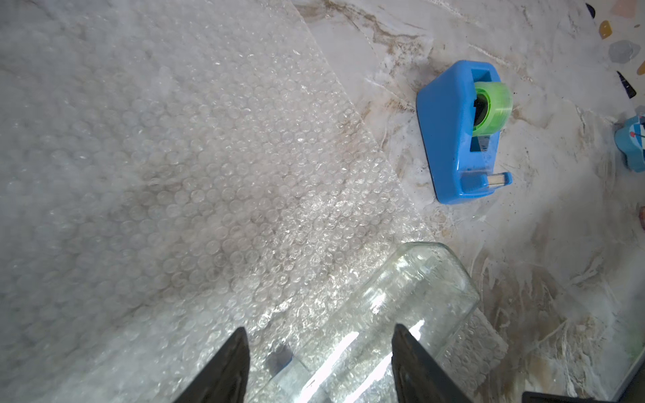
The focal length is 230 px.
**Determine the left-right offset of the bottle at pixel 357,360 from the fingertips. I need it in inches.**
1.2in right to line up with the bottle at pixel 357,360.

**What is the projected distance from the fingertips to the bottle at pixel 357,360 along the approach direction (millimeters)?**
Something like 51mm.

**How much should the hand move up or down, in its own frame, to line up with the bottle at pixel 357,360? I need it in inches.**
In the end effector's frame, the vertical correction needed to align with the bottle at pixel 357,360 is 3.9in down.

